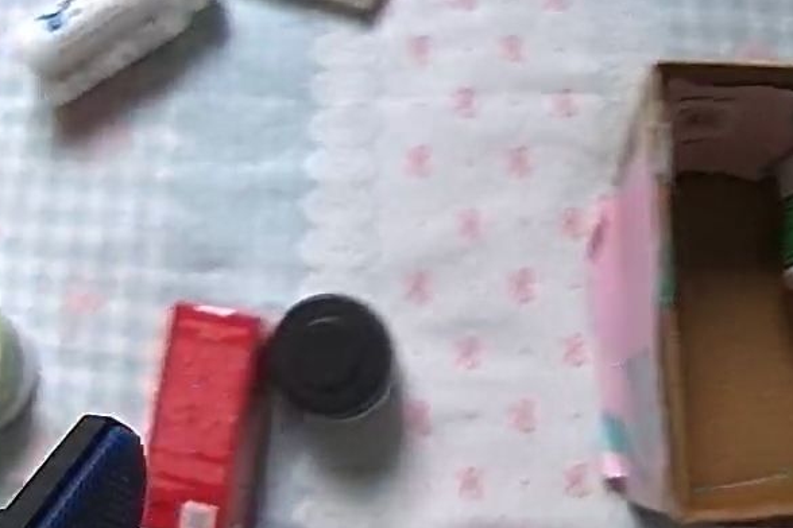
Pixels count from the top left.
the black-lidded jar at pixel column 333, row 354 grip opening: 5.6 cm
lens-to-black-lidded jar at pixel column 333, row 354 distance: 34.4 cm
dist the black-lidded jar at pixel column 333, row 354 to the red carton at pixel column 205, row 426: 6.6 cm
